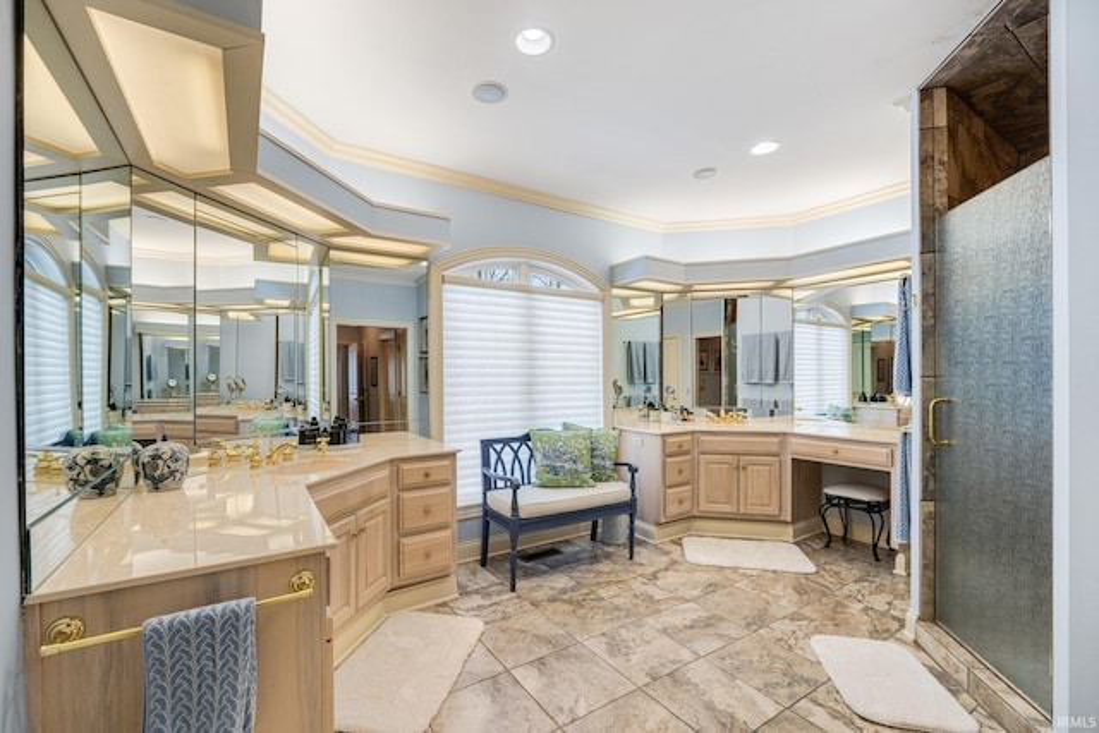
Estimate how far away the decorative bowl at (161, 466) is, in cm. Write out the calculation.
Edge pixels: (137, 462), (190, 462)
True size ~ 19.7 cm
Apparent size = 190 - 137 = 53 px
Focal length ~ 480 px
Depth = focal length * true size / apparent size = 480 * 19.7 / 53 = 178.4 cm
